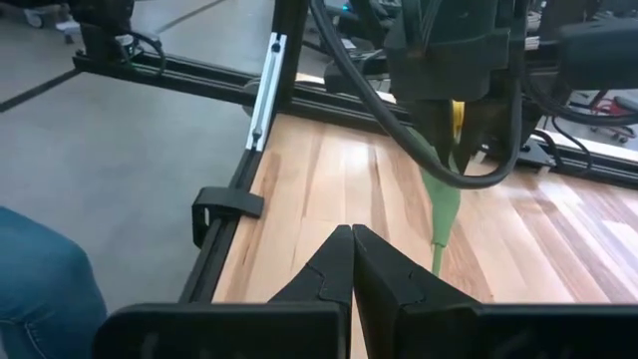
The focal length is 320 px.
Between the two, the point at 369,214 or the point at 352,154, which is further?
the point at 352,154

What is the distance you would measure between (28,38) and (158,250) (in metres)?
2.250

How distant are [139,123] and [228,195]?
5.830ft

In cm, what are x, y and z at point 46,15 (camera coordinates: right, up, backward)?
(-211.2, 127.7, -248.1)

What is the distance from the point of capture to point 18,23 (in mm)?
2452

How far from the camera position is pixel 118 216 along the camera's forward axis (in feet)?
4.136

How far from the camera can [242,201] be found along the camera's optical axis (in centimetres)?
29.7

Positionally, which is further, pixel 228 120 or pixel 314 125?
pixel 228 120

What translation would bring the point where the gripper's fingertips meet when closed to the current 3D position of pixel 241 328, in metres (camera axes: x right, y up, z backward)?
(-0.019, 0.002, 0.073)

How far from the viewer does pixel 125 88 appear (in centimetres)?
204.8

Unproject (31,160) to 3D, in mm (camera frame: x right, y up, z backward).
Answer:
(-1259, 92, -1399)

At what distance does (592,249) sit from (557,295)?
11.8 centimetres

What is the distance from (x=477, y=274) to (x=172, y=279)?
1064 millimetres

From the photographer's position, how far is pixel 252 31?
11.260ft

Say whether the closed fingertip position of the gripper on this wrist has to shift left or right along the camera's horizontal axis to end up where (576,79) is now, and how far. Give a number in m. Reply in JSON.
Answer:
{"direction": "right", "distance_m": 0.127}

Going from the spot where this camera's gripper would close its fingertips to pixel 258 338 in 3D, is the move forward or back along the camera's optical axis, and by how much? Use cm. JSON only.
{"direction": "back", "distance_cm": 7.3}

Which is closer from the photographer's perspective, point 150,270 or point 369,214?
point 369,214

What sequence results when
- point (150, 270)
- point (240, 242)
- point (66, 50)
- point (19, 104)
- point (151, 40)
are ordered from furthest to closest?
point (66, 50)
point (19, 104)
point (150, 270)
point (151, 40)
point (240, 242)

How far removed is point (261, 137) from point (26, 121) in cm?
185.2

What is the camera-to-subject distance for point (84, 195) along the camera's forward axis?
1304 millimetres

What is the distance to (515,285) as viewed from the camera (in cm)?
30.1

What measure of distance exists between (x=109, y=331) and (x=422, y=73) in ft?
0.544

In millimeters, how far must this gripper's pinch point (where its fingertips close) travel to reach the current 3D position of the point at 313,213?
211

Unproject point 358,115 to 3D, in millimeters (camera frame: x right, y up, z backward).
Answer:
(57, 97, -479)

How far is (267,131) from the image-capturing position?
1.317 ft

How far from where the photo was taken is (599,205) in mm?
459

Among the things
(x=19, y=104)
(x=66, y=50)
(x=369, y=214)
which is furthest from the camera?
(x=66, y=50)
